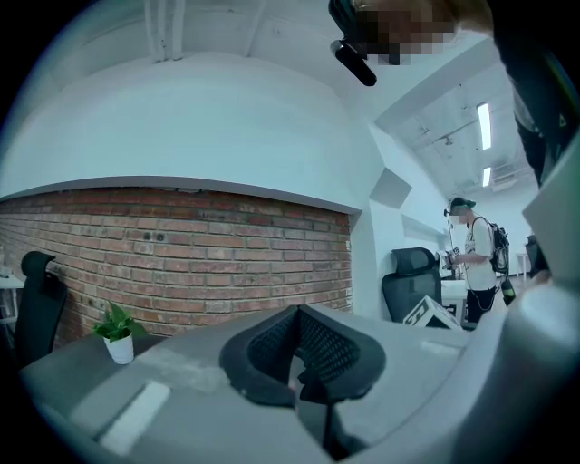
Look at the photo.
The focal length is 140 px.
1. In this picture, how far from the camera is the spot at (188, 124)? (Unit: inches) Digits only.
17.8
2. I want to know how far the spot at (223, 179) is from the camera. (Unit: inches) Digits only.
19.2
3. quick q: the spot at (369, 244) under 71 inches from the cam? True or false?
true
